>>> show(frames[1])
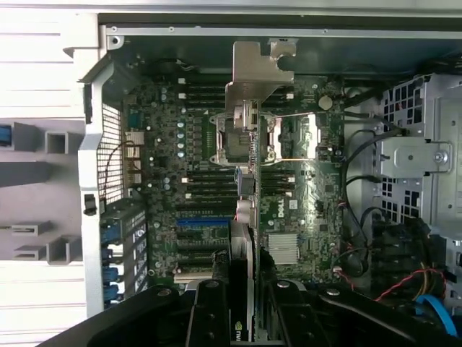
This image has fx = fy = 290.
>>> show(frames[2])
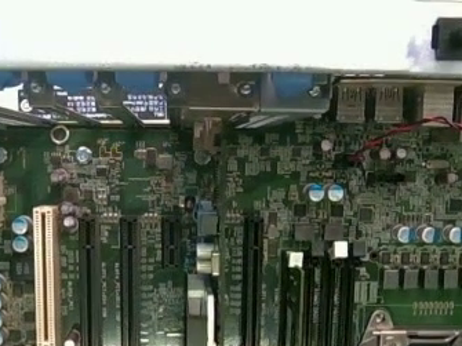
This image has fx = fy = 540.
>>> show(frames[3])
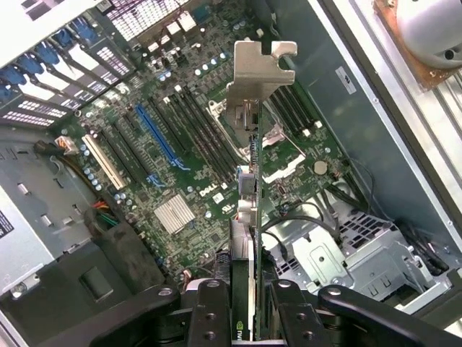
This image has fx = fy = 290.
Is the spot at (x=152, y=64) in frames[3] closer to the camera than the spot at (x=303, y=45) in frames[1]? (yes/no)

No

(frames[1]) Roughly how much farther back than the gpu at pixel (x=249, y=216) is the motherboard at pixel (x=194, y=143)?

241 millimeters

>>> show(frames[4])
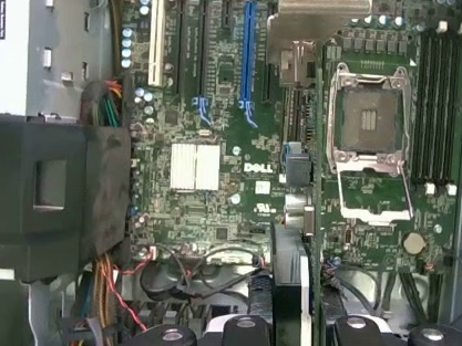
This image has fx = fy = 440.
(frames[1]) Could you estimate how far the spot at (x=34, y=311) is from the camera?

423 millimeters

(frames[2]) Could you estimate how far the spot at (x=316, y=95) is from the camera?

165 millimeters

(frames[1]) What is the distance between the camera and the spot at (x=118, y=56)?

271 millimeters

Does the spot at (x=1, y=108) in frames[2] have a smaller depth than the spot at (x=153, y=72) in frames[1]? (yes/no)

Yes

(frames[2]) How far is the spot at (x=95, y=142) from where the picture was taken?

265 millimeters

